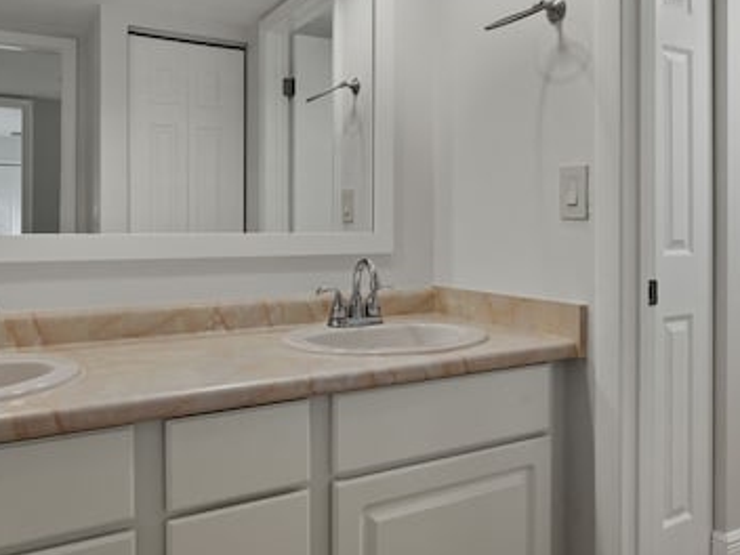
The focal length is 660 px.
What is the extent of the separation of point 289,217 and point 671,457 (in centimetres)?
132

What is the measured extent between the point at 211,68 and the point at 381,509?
1.19 m

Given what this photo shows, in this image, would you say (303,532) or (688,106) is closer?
(303,532)

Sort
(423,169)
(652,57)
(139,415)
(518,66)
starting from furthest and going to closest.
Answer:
(423,169)
(518,66)
(652,57)
(139,415)

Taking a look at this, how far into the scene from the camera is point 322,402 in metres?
1.28

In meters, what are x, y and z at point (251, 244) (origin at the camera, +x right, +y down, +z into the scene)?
(-0.33, -0.09, 1.79)

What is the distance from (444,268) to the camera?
2.06m

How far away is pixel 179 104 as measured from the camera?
5.56 ft

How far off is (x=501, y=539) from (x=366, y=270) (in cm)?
79

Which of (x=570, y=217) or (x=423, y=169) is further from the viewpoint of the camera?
(x=423, y=169)

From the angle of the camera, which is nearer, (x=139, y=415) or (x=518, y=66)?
(x=139, y=415)

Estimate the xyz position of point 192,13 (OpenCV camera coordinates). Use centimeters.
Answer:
(-48, -71, 171)

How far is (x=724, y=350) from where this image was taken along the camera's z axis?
2.06 metres

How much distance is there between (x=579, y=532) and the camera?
1.65 m

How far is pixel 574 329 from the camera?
1.59 metres

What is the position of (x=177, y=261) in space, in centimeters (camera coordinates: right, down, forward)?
(-50, -4, 169)

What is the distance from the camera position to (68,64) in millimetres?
1564

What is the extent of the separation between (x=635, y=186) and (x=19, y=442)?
1.32m

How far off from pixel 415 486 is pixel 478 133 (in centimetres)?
102

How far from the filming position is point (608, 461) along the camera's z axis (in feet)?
5.09

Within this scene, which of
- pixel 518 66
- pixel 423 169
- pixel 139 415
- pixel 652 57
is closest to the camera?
pixel 139 415

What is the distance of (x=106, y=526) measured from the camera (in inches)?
42.2

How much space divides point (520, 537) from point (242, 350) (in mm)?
768
